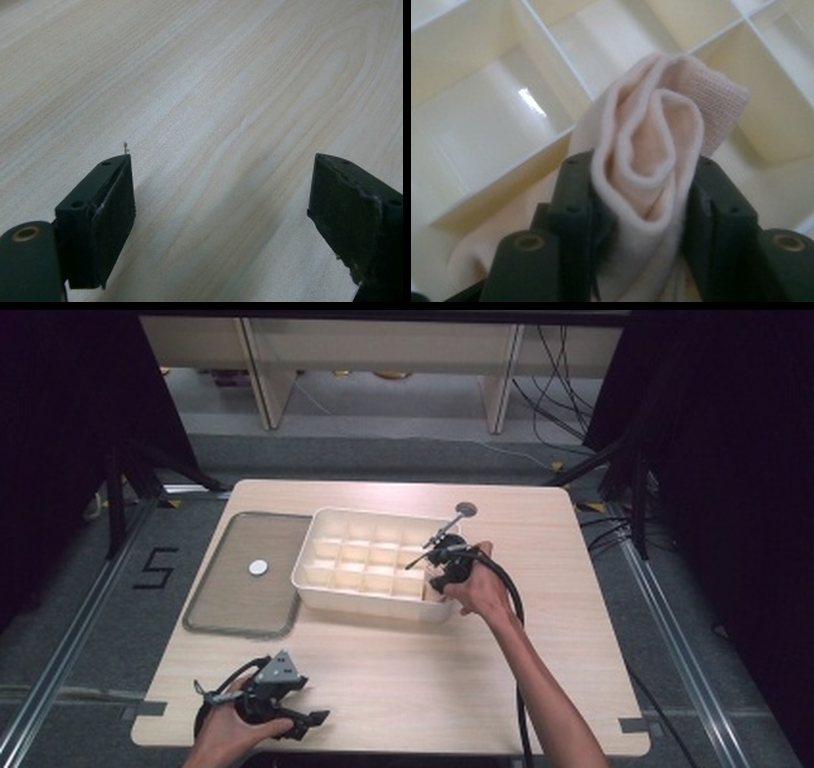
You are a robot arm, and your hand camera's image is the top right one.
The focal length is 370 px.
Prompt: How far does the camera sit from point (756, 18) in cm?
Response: roughly 14.9 centimeters

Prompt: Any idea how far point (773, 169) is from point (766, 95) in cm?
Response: roughly 4.0 centimeters

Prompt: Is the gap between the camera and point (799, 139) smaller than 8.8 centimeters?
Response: no

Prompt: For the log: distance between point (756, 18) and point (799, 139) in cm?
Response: roughly 5.1 centimeters

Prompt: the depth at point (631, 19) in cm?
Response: roughly 18.5 centimeters

